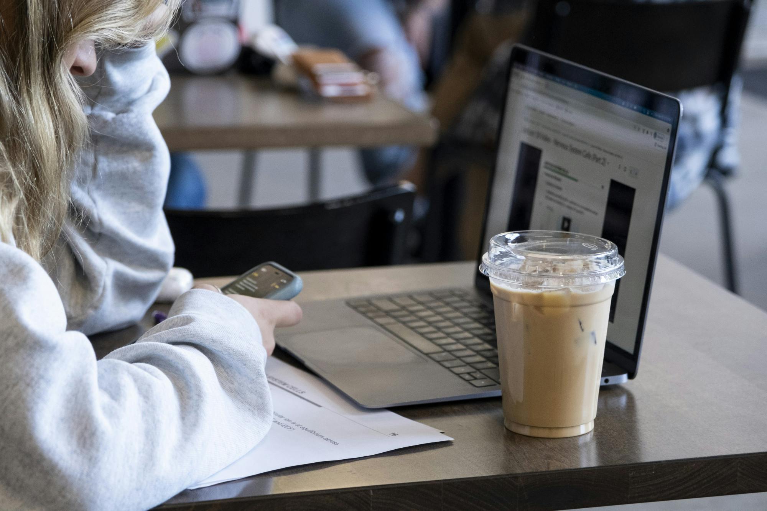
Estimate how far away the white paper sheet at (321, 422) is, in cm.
156.8
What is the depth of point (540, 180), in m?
1.714
